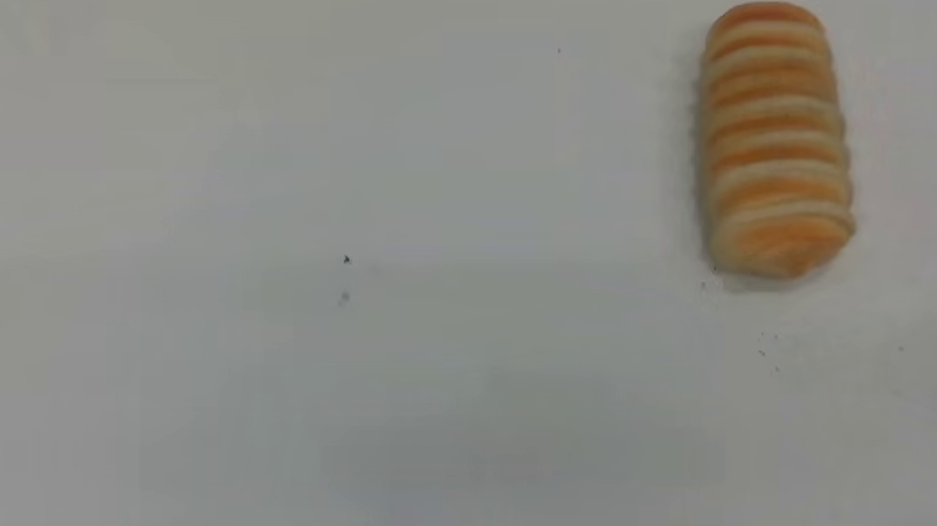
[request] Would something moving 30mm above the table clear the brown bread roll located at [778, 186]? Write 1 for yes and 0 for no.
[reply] 0
